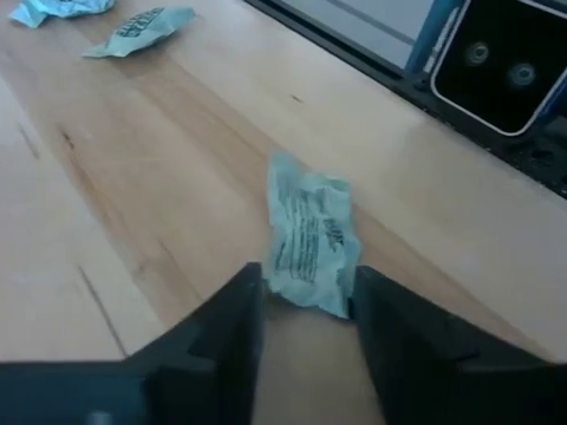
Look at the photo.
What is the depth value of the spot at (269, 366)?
9.7 cm
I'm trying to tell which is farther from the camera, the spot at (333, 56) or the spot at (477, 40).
The spot at (333, 56)
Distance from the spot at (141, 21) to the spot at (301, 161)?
11.6 cm
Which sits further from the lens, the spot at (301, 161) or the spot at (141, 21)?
The spot at (141, 21)
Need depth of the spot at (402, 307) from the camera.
7.9 cm
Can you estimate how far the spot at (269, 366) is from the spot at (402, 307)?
3.9 cm
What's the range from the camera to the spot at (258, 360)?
9.2 cm
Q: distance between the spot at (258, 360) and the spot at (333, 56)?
16.1 cm
